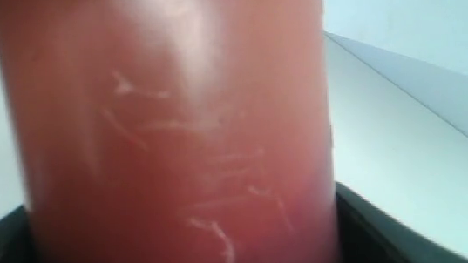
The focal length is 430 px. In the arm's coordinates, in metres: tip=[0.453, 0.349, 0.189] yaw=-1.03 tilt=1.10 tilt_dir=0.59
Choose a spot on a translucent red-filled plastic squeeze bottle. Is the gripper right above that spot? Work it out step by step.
Translucent red-filled plastic squeeze bottle: at (159, 249)
Where the gripper would land: (194, 234)
Error right in the picture ≈ -0.005 m
Error up in the picture ≈ -0.022 m
Picture right, in the arm's axes = (cos(yaw), sin(yaw)) = (cos(-1.03), sin(-1.03)) = (0.515, -0.857)
Picture up, in the arm's axes = (-sin(yaw), cos(yaw)) = (0.857, 0.515)
Move = error right · picture right + error up · picture up = -0.005 · (0.515, -0.857) + (-0.022) · (0.857, 0.515) = (-0.021, -0.007) m
Goal = tip + move = (0.453, 0.349) + (-0.021, -0.007) = (0.432, 0.342) m
Length of the move = √((-0.021)² + (-0.007)²) = 0.022 m
Lined up (within 0.02 m)? 0.022 ≥ 0.02, so no
